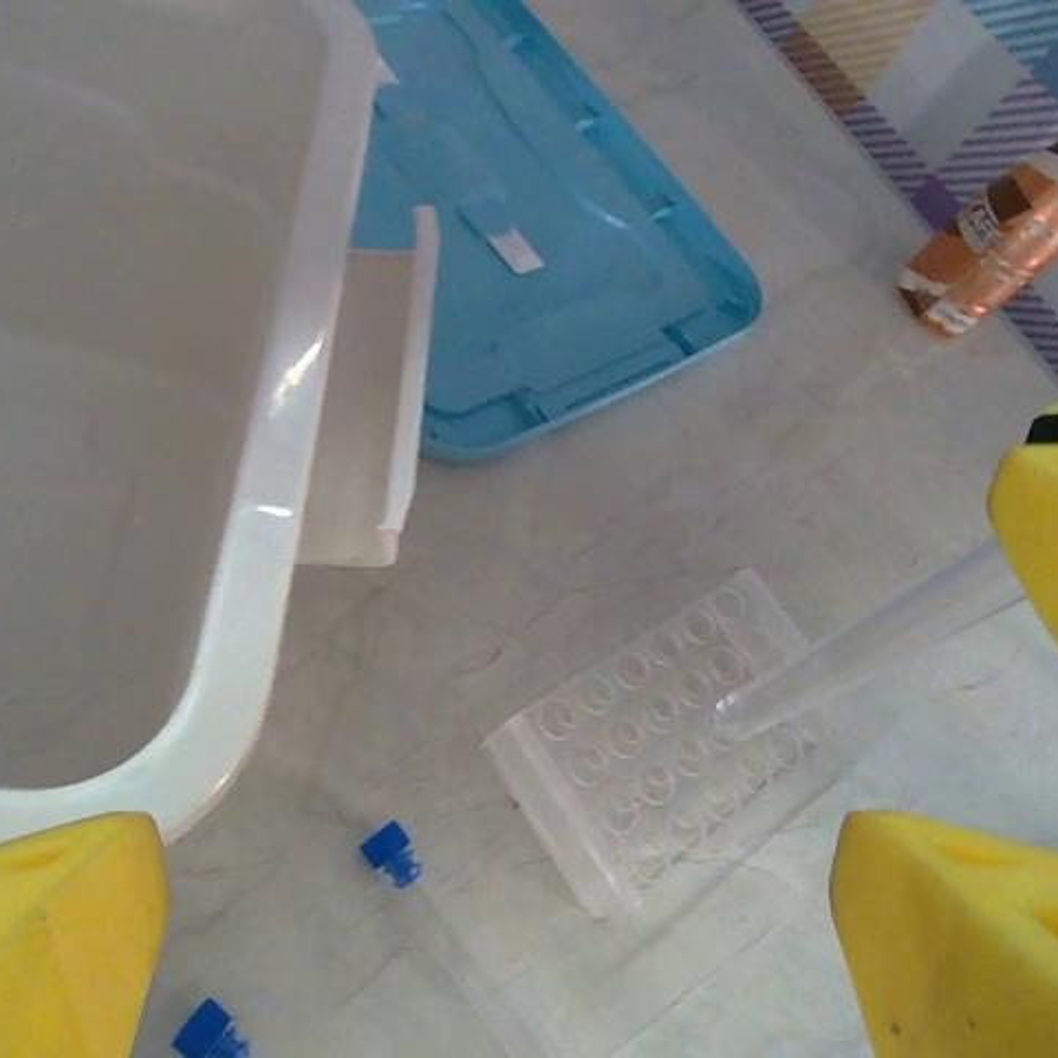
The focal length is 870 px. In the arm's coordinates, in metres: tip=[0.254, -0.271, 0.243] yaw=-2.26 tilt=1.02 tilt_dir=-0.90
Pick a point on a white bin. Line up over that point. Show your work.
White bin: pixel (76, 208)
Where the gripper would land: (271, 980)
Gap right in the image: about -0.102 m
Gap up in the image: about 0.227 m
Image right, in the arm's axes = (cos(yaw), sin(yaw)) = (cos(-2.26), sin(-2.26)) = (-0.636, -0.772)
Image up, in the arm's axes = (-sin(yaw), cos(yaw)) = (0.772, -0.636)
Move = gap right * image right + gap up * image up = -0.102 * (-0.636, -0.772) + 0.227 * (0.772, -0.636) = (0.240, -0.066) m
New position = tip + move = (0.254, -0.271) + (0.240, -0.066) = (0.494, -0.337) m
Distance to move = sqrt(0.240^2 + (-0.066)^2) = 0.249 m
Lined up before moving (within 0.02 m)? 0.249 >= 0.02, so no
